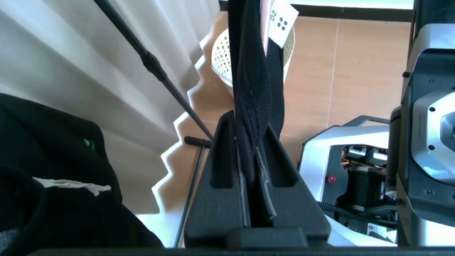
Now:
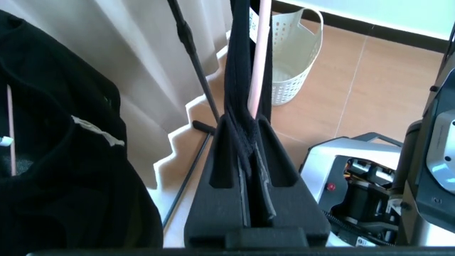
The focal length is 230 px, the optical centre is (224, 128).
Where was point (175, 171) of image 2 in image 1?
[175, 190]
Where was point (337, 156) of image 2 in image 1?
[332, 147]
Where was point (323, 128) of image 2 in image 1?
[314, 119]
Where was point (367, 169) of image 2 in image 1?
[364, 153]
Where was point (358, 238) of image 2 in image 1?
[368, 224]
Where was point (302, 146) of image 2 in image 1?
[297, 142]
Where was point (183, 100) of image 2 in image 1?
[169, 118]
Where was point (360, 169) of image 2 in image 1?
[357, 154]
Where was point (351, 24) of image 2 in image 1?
[321, 11]
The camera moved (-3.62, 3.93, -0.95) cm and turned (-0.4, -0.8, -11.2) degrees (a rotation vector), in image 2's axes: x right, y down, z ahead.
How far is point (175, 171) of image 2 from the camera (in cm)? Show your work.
Match in image 1: (175, 190)
Lens distortion: small
Corrected for the turn = (175, 190) rotated by (0.4, 0.8, 11.2) degrees = (168, 178)
Parallax in x = 168 − 175 = -7 px, too small to triangulate
Estimated depth ≈ 129.6 cm
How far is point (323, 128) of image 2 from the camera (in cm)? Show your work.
Match in image 1: (314, 119)
Lens distortion: small
Corrected for the turn = (314, 119) rotated by (0.4, 0.8, 11.2) degrees = (318, 135)
Parallax in y = 135 − 128 = 7 px, too small to triangulate
Estimated depth ≈ 130.8 cm
